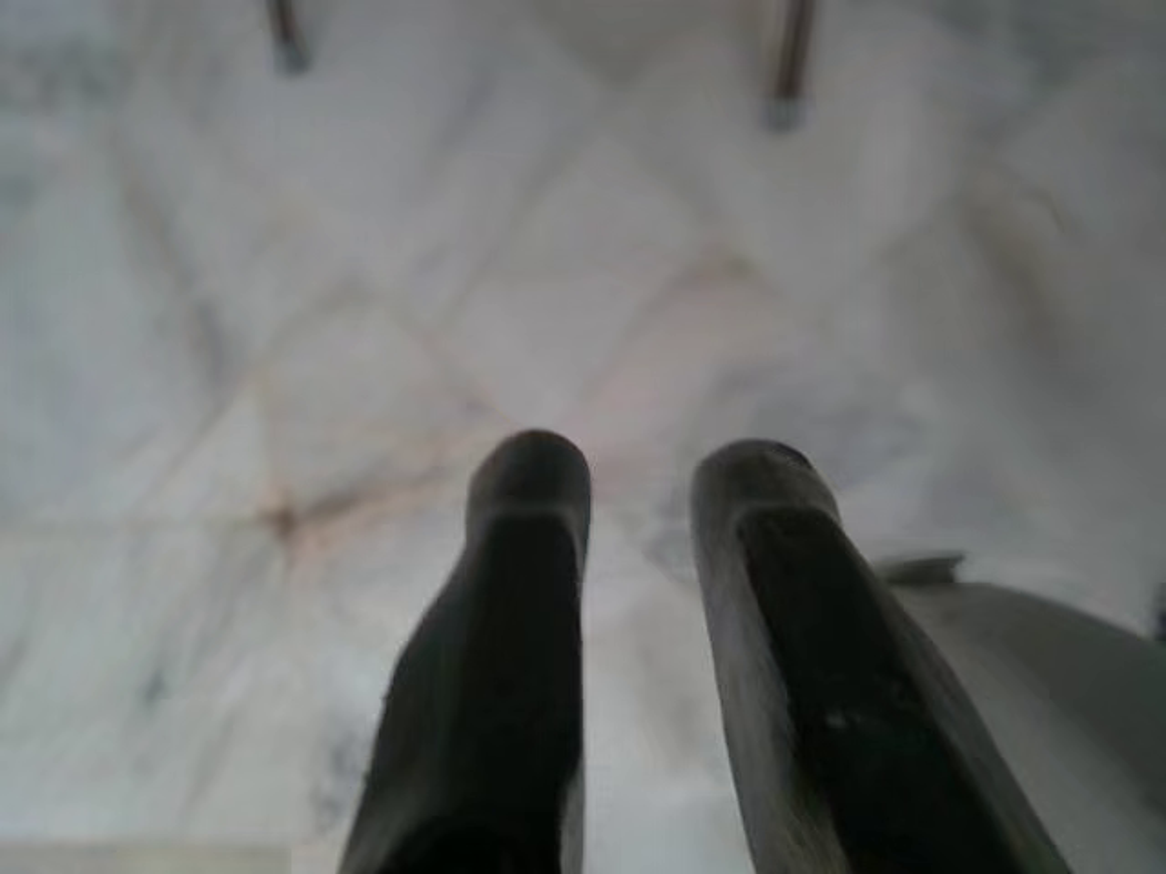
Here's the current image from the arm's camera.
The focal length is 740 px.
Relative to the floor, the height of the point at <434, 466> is 0 cm.
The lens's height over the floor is 61 cm.
